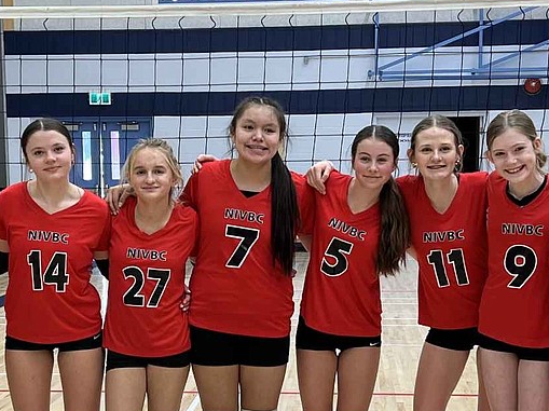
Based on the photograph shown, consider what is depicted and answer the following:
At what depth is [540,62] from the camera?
1443 centimetres

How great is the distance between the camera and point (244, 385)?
10.9 ft

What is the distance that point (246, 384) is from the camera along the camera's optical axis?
10.8 ft

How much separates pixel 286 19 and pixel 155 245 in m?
11.2

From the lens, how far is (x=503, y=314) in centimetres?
320

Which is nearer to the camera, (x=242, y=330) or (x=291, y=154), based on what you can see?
(x=242, y=330)

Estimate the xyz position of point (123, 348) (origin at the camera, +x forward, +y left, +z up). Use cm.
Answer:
(319, 50, -47)

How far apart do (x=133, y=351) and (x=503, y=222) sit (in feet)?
4.13

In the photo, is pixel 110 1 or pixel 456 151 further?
pixel 110 1

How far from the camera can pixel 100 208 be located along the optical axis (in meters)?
3.27

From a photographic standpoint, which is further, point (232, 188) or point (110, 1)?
point (110, 1)

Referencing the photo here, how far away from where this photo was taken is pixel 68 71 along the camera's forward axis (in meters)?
13.8

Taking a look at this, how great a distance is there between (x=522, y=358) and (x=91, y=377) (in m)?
1.38

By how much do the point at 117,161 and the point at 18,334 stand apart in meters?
11.0

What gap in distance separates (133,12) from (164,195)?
1894mm

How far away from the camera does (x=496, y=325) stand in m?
3.21

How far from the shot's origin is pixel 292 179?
11.1 ft

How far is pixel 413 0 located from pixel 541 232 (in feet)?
7.36

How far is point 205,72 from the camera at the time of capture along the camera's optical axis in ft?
45.6

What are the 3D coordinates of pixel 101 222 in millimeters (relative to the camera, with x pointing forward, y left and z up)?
(3267, 580, -57)

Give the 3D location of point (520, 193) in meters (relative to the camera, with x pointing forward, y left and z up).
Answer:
(3.26, -0.77, 0.03)
